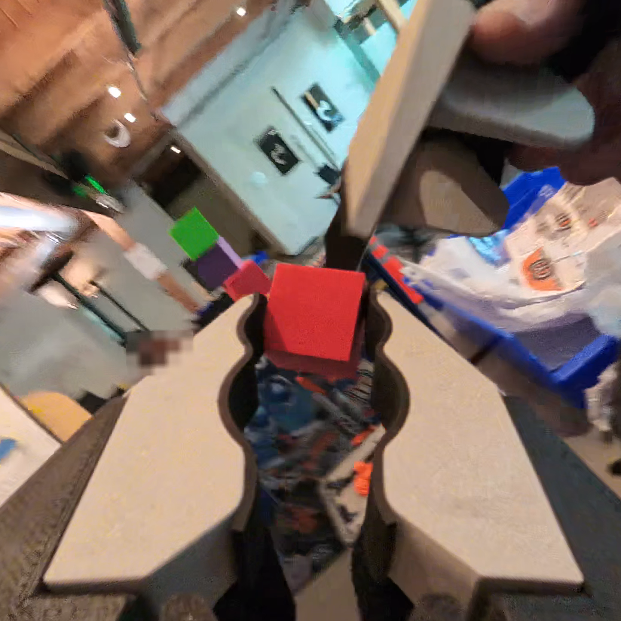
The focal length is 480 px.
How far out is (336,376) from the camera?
143mm

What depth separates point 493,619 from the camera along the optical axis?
5.7 cm

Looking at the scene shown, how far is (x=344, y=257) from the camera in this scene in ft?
0.561

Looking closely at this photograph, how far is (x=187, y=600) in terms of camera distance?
0.057 m

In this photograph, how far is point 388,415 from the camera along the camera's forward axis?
0.332 feet

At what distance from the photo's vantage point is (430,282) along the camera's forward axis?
20.83 inches

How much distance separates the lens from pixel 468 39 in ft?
0.429
